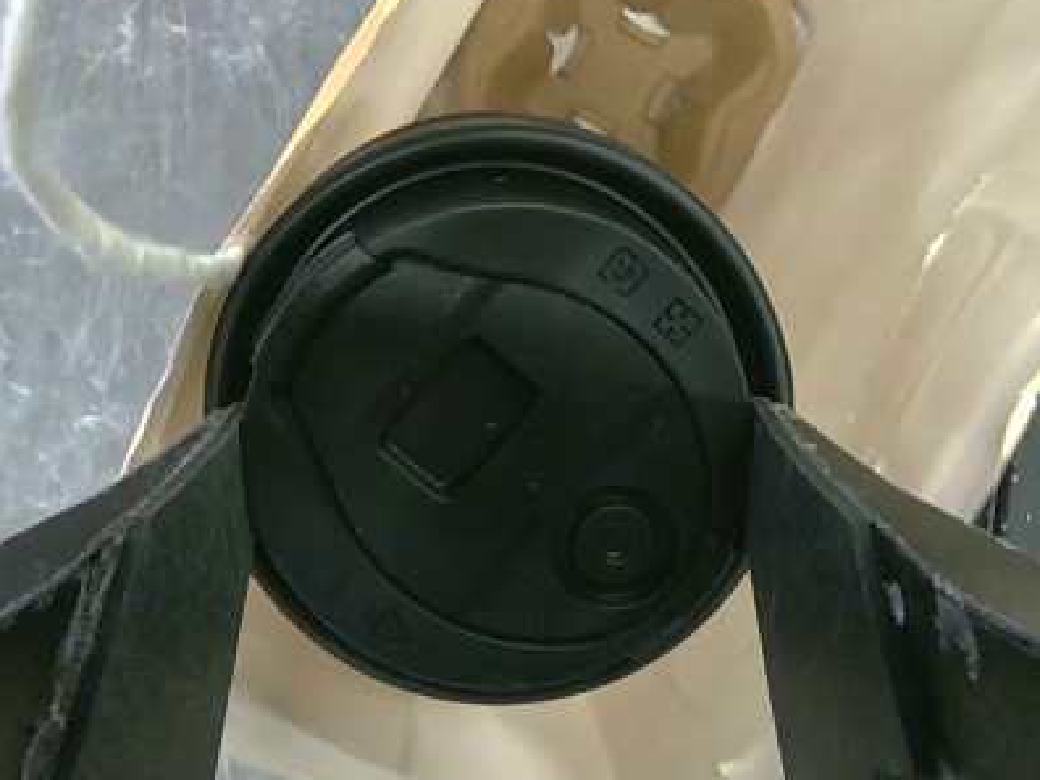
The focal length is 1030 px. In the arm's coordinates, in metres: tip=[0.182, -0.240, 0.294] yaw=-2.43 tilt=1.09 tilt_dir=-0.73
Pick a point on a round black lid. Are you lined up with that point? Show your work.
Round black lid: pixel (497, 342)
Going straight down, the gripper lands at: (505, 429)
Error right in the picture ≈ 0.003 m
Error up in the picture ≈ 0.011 m
Picture right, in the arm's axes = (cos(yaw), sin(yaw)) = (cos(-2.43), sin(-2.43)) = (-0.757, -0.653)
Picture up, in the arm's axes = (-sin(yaw), cos(yaw)) = (0.653, -0.757)
Move = error right * picture right + error up * picture up = 0.003 * (-0.757, -0.653) + 0.011 * (0.653, -0.757) = (0.005, -0.010) m
New position = tip + move = (0.182, -0.240) + (0.005, -0.010) = (0.187, -0.250) m
Distance to move = sqrt(0.005^2 + (-0.010)^2) = 0.011 m
Lined up (within 0.02 m)? 0.011 < 0.02, so yes
